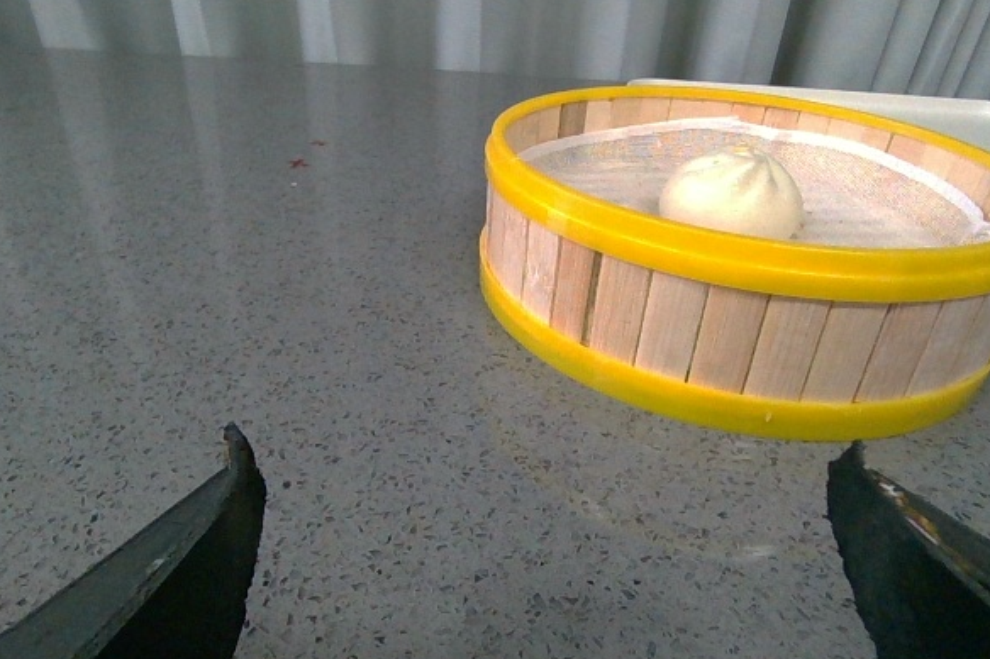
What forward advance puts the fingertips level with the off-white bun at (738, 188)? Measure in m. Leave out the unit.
0.183
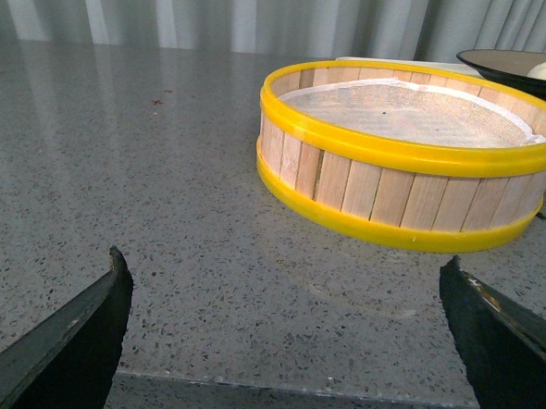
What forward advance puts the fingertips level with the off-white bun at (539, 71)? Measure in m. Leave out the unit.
0.328
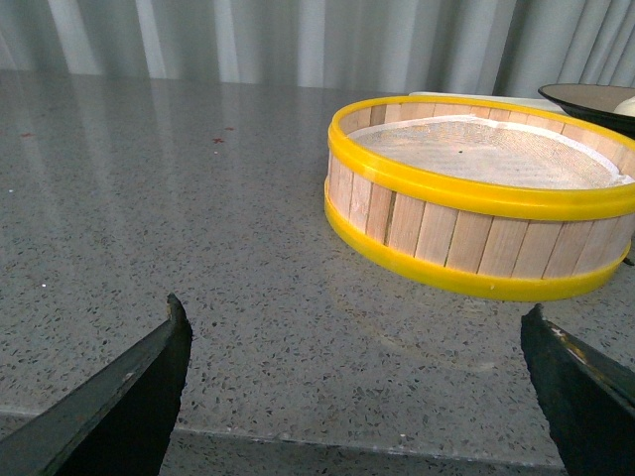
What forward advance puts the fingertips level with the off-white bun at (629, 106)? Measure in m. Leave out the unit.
0.328
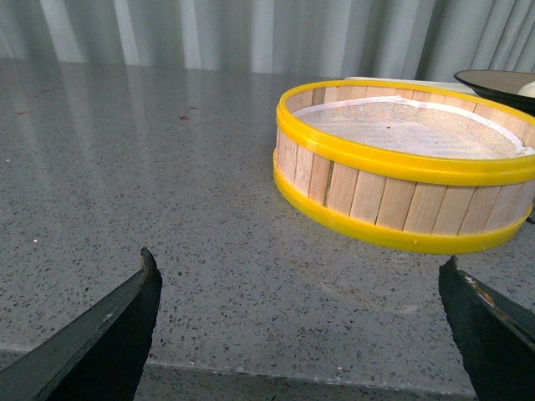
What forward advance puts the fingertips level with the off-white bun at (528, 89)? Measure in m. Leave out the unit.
0.323
